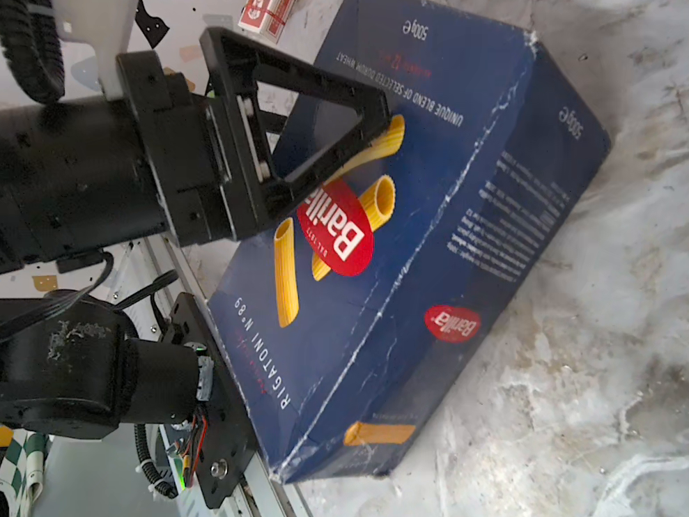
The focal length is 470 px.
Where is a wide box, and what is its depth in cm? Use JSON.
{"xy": [359, 302], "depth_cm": 19.1}
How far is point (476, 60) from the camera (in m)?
0.174
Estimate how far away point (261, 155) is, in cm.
17.2
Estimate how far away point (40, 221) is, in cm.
17.1
